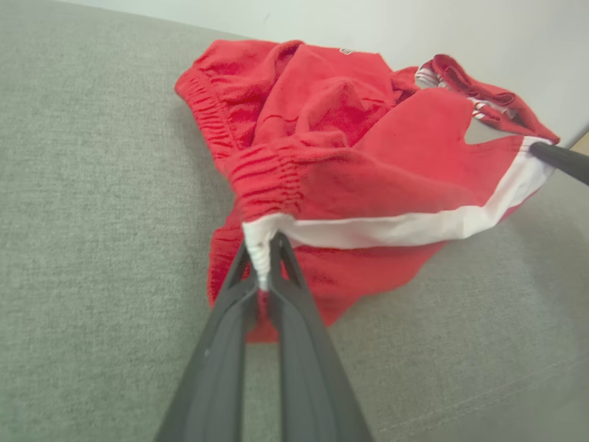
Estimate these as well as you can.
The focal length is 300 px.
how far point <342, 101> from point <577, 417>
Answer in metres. Roughly 0.258 metres in a straight line.
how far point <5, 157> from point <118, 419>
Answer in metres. Roughly 0.142 metres in a straight line.
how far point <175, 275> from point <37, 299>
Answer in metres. Roughly 0.056 metres in a straight line.
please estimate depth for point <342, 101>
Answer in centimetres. Roughly 22.7 centimetres.
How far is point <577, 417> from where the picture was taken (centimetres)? 19.0 centimetres from the camera.
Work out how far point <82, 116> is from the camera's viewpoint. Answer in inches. About 6.7 inches from the camera.
